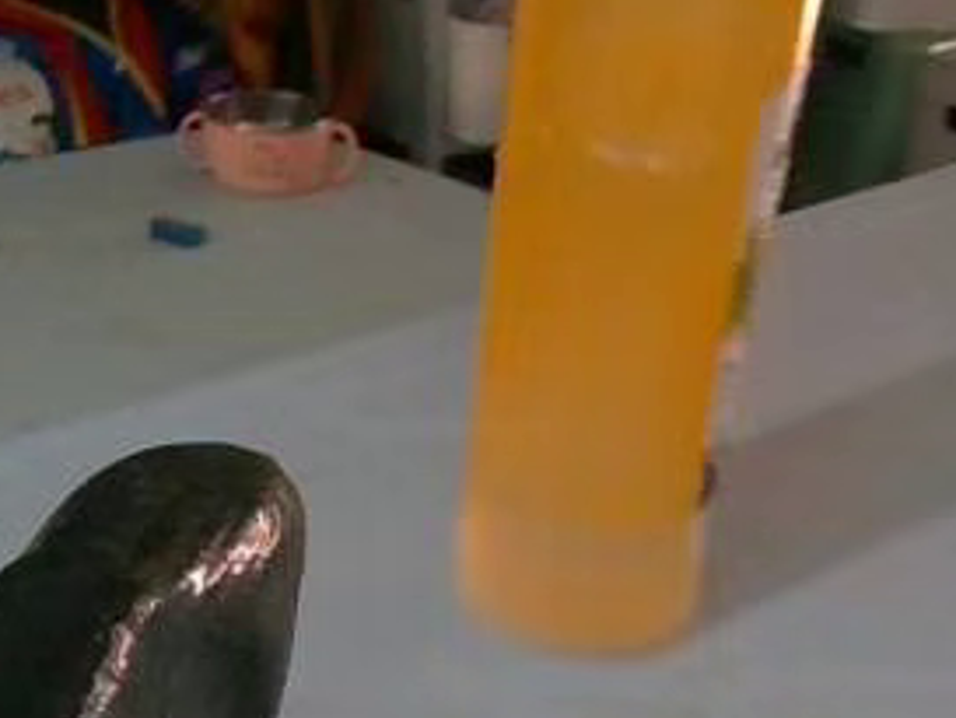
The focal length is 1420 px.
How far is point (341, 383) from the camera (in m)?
0.373
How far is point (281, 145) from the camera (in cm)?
123.7
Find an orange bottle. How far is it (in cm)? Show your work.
Position in the image: (628, 187)
Endpoints: (503, 102), (784, 161)
Span in pixels = sqrt((784 - 503)^2 + (161 - 102)^2) = 287 px
True span: about 5.1 cm
Distance from the camera = focal length * true span / span in pixels = 1420 * 5.1 / 287 = 25.2 cm
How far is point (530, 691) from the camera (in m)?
0.272
